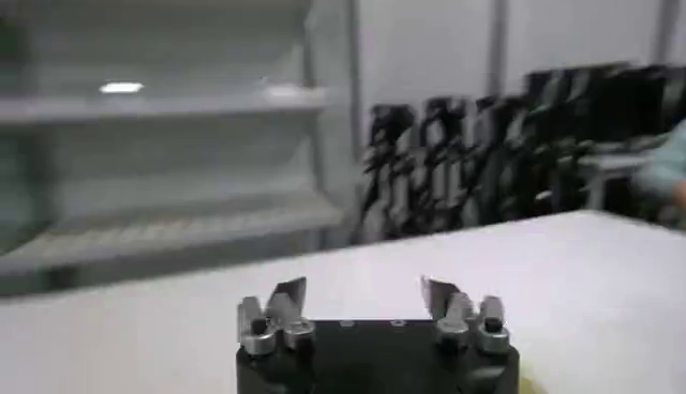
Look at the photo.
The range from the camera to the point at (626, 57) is 168.7 centimeters.
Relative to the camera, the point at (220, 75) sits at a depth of 118.3 centimeters.
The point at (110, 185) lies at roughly 119.4 centimeters from the camera.
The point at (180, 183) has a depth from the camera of 126.7 centimeters.
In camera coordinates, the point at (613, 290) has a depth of 50.9 centimeters.
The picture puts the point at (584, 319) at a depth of 45.8 centimeters.
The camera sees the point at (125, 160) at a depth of 119.5 centimeters.
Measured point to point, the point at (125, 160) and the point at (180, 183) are 18.8 centimeters apart.
